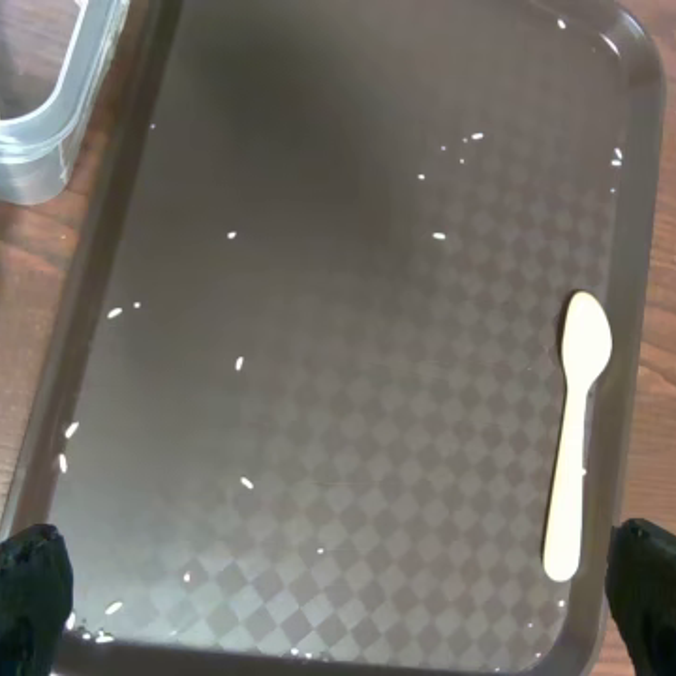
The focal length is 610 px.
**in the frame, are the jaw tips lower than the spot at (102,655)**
No

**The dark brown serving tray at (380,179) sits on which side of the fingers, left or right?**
Right

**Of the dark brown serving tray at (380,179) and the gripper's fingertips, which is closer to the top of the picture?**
The dark brown serving tray at (380,179)

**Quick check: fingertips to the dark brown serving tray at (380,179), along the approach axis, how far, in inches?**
10.0 in

